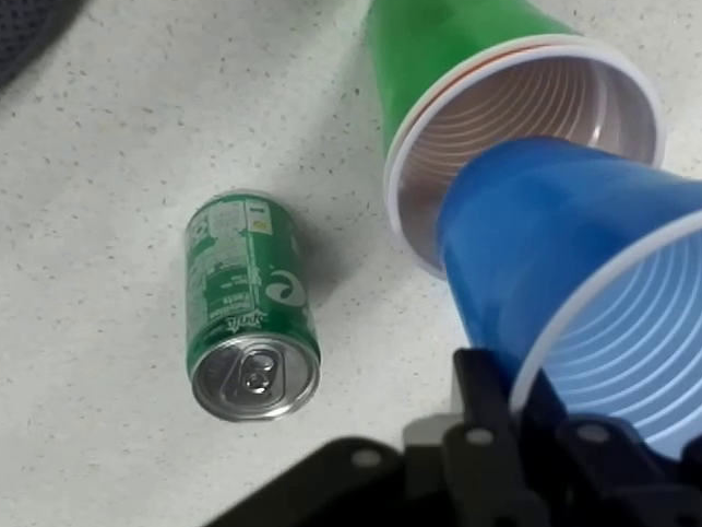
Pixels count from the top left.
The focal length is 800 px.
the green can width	5.4 cm
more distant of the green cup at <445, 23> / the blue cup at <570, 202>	the green cup
